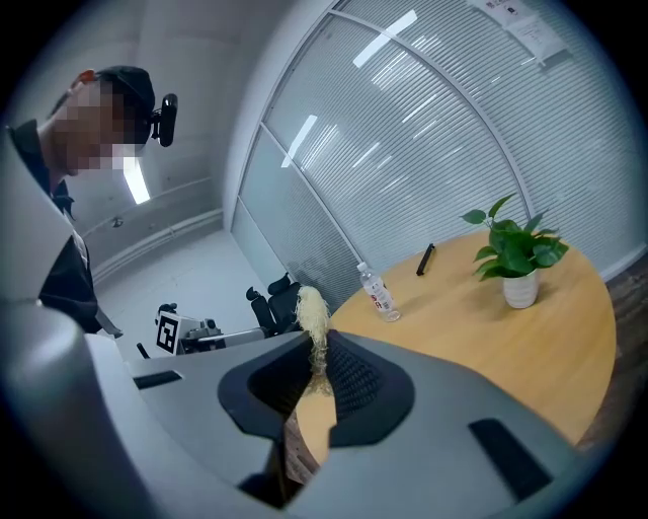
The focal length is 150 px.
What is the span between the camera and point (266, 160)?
132.9 cm

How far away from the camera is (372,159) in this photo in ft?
2.59

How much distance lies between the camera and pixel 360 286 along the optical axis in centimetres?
132.6

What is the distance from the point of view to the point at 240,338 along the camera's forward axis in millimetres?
189

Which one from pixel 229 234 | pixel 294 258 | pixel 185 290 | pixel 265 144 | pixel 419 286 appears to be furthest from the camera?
pixel 229 234

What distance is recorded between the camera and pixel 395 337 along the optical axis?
1.334ft

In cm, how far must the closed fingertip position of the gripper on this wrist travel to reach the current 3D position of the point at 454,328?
39.6

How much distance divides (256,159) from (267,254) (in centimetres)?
128.4

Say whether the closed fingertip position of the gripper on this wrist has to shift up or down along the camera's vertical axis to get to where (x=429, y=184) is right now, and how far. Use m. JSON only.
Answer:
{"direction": "up", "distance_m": 0.427}

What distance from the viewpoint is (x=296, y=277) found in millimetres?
1959

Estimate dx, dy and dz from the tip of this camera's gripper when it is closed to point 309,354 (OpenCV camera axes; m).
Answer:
(-0.003, 0.018, -0.007)

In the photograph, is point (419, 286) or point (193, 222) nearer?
point (419, 286)

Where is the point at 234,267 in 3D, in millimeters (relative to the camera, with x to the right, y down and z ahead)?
(-1725, 202, 2717)

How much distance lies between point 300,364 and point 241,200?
2396 mm

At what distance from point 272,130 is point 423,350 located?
1740 mm

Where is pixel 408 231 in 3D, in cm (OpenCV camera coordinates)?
(51.3, -15.1, 84.9)

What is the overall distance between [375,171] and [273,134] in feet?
3.31

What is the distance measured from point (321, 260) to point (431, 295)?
1120 mm

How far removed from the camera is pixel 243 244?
265.9 centimetres

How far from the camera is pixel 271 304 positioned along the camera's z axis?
67.68 inches

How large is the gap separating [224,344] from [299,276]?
5.674 feet

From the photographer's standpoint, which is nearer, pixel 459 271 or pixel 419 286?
pixel 459 271

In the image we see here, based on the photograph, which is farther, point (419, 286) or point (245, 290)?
point (245, 290)

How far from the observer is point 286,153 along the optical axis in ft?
3.76

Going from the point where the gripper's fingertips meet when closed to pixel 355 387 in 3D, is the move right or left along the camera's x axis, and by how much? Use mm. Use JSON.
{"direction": "right", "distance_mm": 25}

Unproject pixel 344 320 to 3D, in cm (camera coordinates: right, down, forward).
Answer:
(10.1, 30.7, 69.8)

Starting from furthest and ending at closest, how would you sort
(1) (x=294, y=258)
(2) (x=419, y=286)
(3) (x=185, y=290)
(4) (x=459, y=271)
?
(3) (x=185, y=290)
(1) (x=294, y=258)
(2) (x=419, y=286)
(4) (x=459, y=271)
